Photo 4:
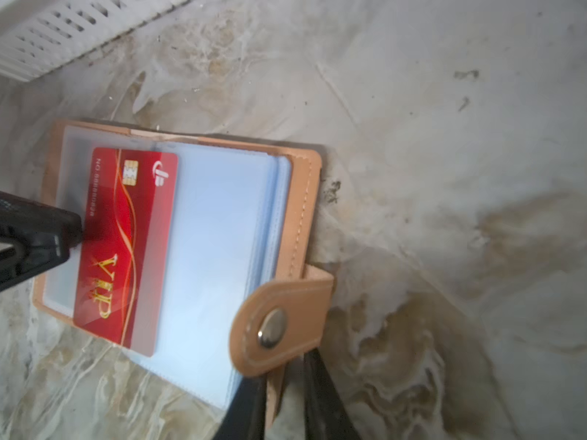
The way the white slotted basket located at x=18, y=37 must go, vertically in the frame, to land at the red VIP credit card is down.
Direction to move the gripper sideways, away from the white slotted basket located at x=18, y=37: right.
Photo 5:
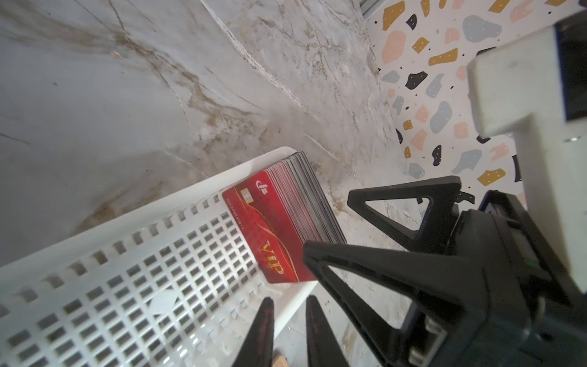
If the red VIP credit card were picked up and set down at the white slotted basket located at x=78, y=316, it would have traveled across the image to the left.
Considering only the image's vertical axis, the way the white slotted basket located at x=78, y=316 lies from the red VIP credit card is down.
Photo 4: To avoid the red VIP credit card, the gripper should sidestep right.
